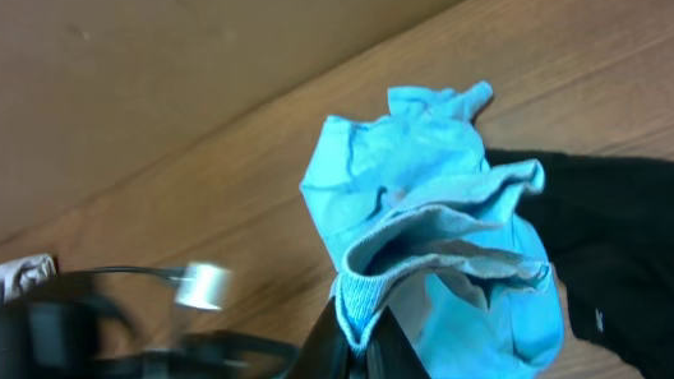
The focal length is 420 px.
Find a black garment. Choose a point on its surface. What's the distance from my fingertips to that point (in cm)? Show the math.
Where the fingertips would meet: pixel (355, 320), depth ≈ 9.5 cm
Black garment: pixel (654, 227), depth ≈ 37.1 cm
Ahead = object depth - fingertip depth = 37.1 - 9.5 = 27.6 cm
Right of the fingertips ≈ 27.0 cm
Down from the fingertips ≈ 1.9 cm
Straight-line distance = sqrt(ahead^2 + right^2 + down^2) = sqrt(27.6^2 + 27.0^2 + 1.9^2) = 38.7 cm
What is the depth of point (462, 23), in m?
0.541
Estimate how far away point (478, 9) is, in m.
0.539
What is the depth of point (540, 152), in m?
0.456
